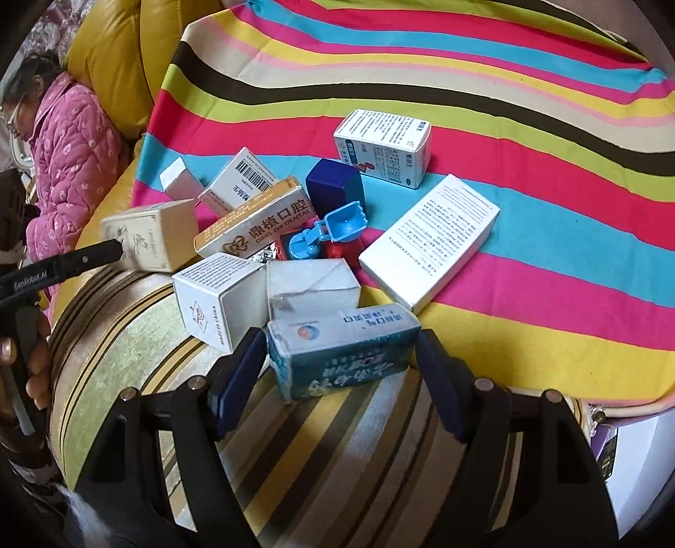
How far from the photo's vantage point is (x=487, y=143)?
19.5 centimetres

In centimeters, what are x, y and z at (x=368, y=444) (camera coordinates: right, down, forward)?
(1.1, 7.4, 8.6)

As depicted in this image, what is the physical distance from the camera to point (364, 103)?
25.1 cm

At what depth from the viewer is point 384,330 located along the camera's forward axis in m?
0.109

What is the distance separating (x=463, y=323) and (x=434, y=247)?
5.4 centimetres

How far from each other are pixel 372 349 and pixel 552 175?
0.220 meters

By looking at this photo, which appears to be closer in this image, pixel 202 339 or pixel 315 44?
pixel 202 339

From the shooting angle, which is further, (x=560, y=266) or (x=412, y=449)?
(x=560, y=266)

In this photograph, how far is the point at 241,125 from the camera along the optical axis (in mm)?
292

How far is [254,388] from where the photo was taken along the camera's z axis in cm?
10.8

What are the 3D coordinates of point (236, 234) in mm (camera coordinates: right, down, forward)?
(-63, -17, 147)

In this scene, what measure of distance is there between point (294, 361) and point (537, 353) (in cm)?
14.6

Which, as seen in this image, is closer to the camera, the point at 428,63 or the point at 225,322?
the point at 225,322

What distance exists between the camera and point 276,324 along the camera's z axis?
10.3 cm

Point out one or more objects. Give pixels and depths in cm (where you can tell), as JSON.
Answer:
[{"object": "blue block", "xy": [333, 185], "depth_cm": 14.6}, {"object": "white cube box", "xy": [220, 299], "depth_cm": 10.7}, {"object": "striped cloth", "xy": [527, 202], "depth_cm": 16.4}, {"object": "blue scoop", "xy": [341, 225], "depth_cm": 13.8}, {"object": "purple-edged box", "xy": [608, 455]}, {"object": "pink jacket", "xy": [71, 139]}]

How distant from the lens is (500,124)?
20.2cm

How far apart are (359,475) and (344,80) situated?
1.281 ft

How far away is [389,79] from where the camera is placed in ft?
0.888
